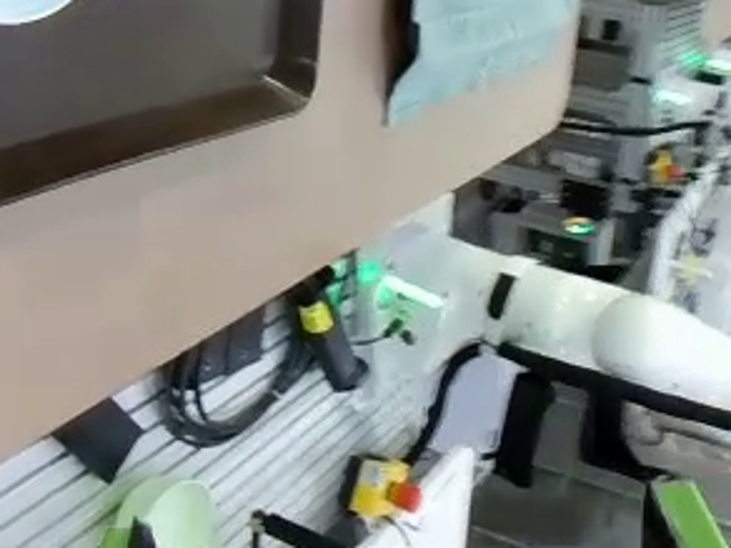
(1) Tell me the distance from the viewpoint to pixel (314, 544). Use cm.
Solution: 86.7 cm
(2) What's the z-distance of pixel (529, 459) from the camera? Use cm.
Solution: 269.0 cm
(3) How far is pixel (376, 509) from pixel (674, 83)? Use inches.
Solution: 70.6 in
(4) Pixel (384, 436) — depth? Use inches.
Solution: 51.4 in
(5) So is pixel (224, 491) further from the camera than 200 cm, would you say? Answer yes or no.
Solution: No
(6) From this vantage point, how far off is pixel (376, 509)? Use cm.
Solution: 120.3 cm
